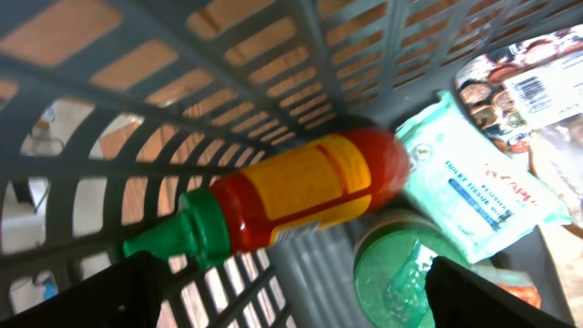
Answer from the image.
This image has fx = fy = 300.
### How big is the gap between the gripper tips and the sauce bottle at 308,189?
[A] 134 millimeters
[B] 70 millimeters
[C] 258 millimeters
B

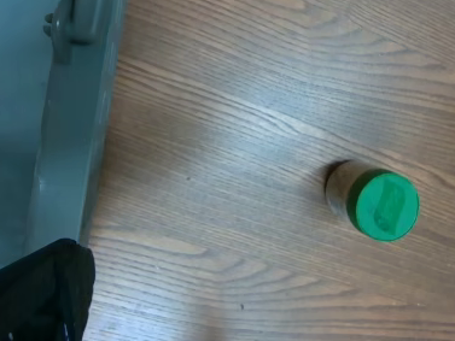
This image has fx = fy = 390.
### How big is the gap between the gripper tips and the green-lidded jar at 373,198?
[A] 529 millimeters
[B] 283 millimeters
B

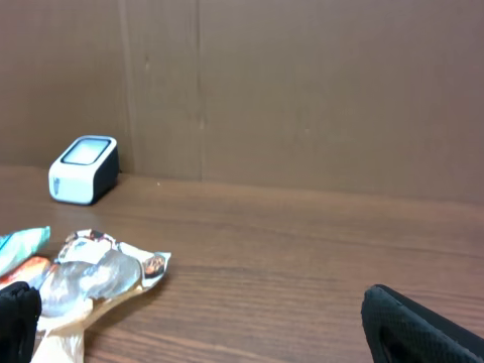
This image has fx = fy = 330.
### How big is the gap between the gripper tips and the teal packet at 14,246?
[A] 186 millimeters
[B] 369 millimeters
B

